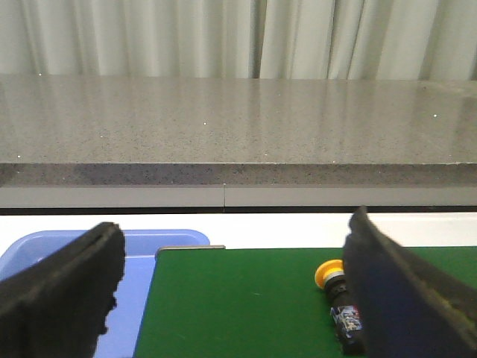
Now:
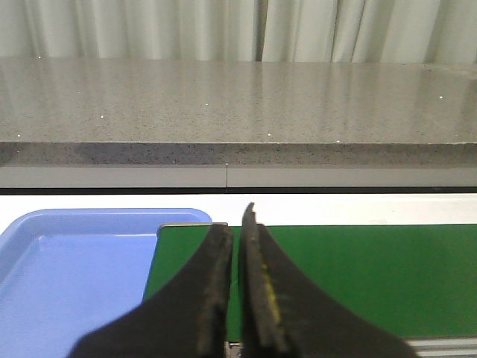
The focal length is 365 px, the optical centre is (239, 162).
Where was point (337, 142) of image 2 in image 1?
[333, 162]
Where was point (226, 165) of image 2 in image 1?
[224, 185]
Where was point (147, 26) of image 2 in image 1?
[146, 44]
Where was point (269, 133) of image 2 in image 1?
[266, 153]
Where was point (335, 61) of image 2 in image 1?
[331, 78]
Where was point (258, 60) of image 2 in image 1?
[256, 76]
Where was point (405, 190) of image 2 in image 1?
[401, 209]
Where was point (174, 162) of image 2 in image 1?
[173, 182]
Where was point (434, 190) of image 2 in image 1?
[429, 209]
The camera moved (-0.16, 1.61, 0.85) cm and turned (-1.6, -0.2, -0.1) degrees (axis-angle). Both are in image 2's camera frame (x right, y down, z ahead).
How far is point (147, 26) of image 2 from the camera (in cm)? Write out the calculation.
In image 1: (146, 44)
Lens distortion: small
Corrected for the turn = (146, 44) rotated by (1.6, 0.2, 0.1) degrees = (147, 33)
Disparity in y = 33 - 26 = 7 px, too small to triangulate
Depth ≈ 104.3 cm
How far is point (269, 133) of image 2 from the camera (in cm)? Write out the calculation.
In image 1: (266, 153)
Lens distortion: small
Corrected for the turn = (266, 153) rotated by (1.6, 0.2, 0.1) degrees = (267, 143)
Disparity in y = 143 - 133 = 10 px
Pixels from centre = 143 - 162 = -19 px
Depth = (focal length * move down - pixels from centre * move ahead) / disparity = (365 * 1.61 - (-19) * 0.85) / 10 = (587.65 - (-16.15)) / 10 = 603.8 / 10 = 60.4 cm
